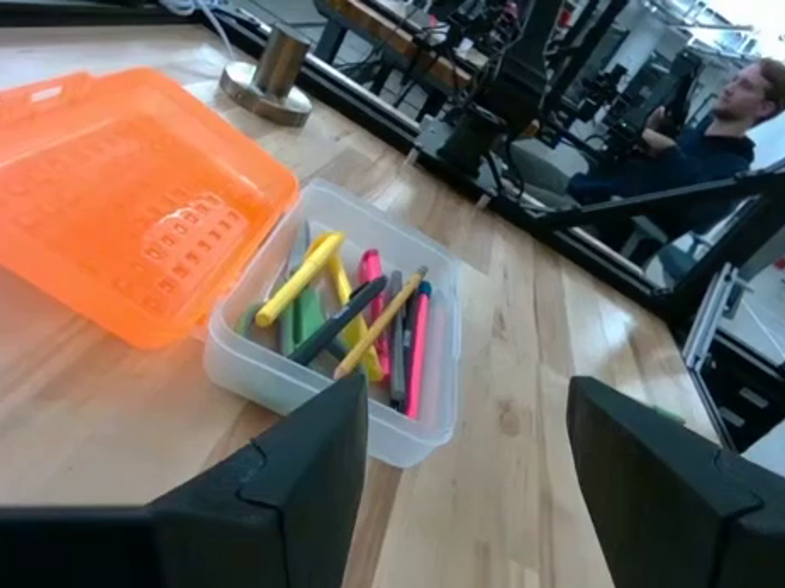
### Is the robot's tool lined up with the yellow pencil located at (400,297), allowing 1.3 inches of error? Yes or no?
No.

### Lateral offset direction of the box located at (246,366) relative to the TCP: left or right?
Left.

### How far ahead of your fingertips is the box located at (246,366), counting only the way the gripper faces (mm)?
128 millimeters.

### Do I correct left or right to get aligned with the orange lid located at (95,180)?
Left.

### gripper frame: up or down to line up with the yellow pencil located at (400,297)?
Down.

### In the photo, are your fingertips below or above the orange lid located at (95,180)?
Below.

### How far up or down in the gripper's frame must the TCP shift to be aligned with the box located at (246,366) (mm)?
54 millimeters down.

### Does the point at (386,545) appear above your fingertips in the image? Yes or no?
No.

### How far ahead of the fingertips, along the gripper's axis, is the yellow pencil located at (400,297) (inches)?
10.5 inches.

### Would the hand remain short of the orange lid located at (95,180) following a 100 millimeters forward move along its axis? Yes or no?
Yes.

